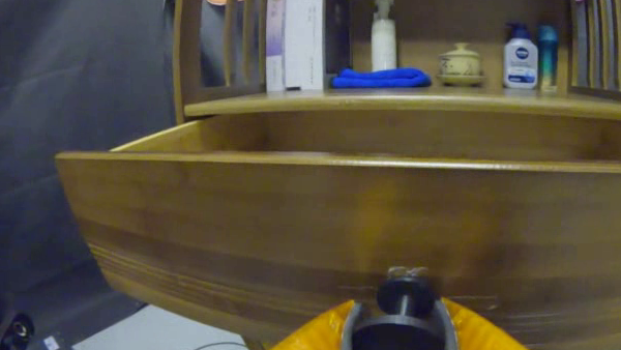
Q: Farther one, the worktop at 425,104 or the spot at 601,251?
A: worktop at 425,104
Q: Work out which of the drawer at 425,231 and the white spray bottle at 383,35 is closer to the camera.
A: drawer
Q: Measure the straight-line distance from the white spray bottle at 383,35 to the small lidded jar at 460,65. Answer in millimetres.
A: 153
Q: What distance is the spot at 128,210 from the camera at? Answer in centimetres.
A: 18.9
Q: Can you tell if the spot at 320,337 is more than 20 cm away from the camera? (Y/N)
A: N.
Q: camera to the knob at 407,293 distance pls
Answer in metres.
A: 0.123
